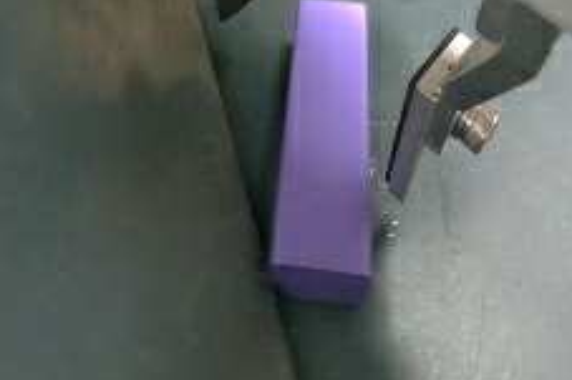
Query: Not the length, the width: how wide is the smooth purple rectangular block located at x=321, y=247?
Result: 3.1 centimetres
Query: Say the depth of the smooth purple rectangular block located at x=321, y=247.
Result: 12.7 centimetres
